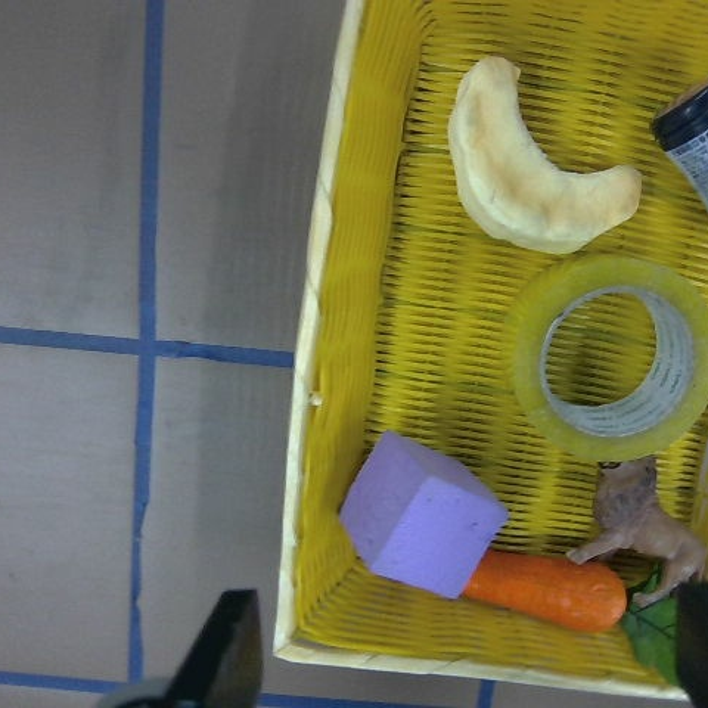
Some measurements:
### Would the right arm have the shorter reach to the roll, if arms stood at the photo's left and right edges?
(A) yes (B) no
(A)

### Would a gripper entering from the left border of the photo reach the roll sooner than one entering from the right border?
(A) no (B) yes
(A)

